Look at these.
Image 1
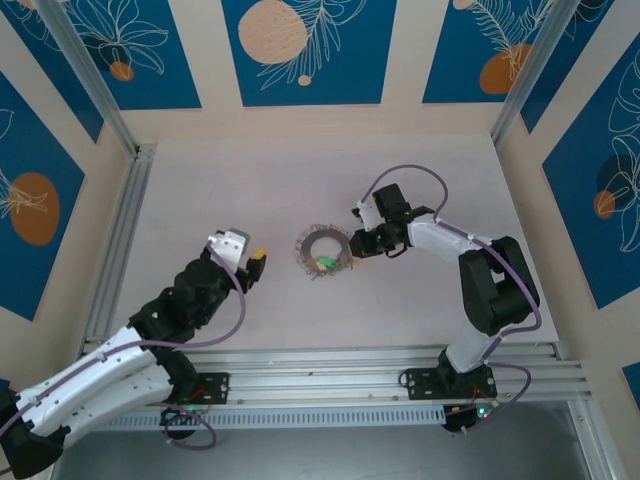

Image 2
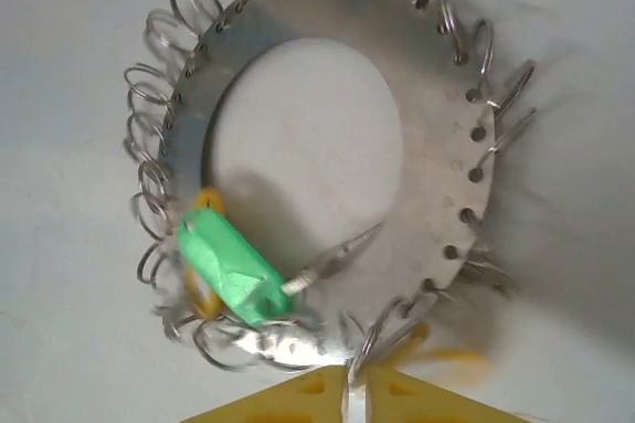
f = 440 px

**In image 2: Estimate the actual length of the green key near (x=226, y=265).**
4.7cm

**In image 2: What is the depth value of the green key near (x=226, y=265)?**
14.7cm

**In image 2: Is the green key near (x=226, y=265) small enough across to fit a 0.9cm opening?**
No

